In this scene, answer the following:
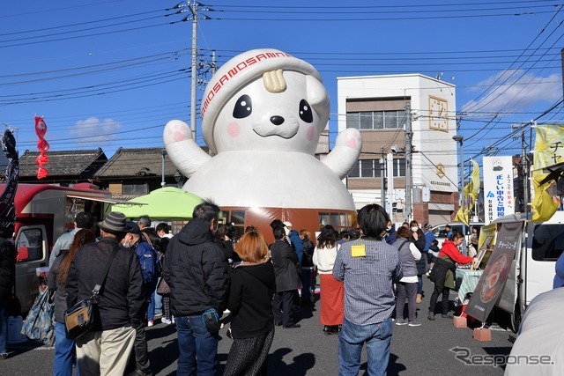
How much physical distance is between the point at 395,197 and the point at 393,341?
24450 mm

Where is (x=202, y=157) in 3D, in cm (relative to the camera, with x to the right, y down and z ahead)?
(-246, -95, 1583)

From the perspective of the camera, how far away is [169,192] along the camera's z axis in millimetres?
10891

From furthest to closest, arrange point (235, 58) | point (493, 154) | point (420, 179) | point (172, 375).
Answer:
point (420, 179)
point (493, 154)
point (235, 58)
point (172, 375)

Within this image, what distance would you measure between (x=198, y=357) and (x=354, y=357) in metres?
1.31

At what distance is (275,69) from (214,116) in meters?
2.27

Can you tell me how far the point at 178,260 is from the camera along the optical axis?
4.43m

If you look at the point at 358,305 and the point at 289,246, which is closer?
the point at 358,305

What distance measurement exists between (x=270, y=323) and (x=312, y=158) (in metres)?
11.6

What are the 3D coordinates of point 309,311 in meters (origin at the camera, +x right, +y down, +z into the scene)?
(0.54, 2.42, 10.07)

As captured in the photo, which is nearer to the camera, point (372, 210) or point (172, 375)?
point (372, 210)

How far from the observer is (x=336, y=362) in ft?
20.4

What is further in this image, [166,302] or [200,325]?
[166,302]

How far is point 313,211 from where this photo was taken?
1420 centimetres

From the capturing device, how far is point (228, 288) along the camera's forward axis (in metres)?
4.29

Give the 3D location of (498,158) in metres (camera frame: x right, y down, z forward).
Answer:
(5.66, -0.78, 13.45)

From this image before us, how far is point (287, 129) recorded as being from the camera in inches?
579

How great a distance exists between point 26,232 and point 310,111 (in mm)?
8828

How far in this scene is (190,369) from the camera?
4.50 metres

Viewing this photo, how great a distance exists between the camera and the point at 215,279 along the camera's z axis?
167 inches

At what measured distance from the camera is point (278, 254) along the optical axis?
8180 millimetres

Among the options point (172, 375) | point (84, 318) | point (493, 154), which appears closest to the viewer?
point (84, 318)

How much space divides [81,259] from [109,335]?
65 cm
